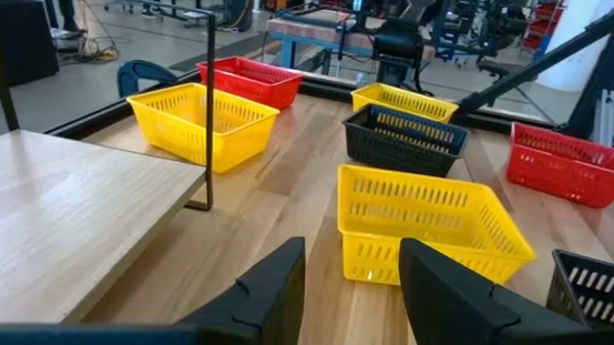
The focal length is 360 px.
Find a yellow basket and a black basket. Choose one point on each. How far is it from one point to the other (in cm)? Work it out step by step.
Yellow basket: at (448, 212), depth: about 36.4 cm
Black basket: at (396, 140), depth: about 43.9 cm
Gap in the image plane: about 9.2 cm
Depth gap = 43.9 - 36.4 = 7.5 cm
Straight-line distance = sqrt(gap in the image plane^2 + depth gap^2) = sqrt(9.2^2 + 7.5^2) = 11.9 cm
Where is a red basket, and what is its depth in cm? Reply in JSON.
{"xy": [575, 169], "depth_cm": 45.6}
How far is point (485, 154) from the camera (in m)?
0.581
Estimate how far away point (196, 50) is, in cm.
416.7
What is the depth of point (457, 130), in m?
0.506
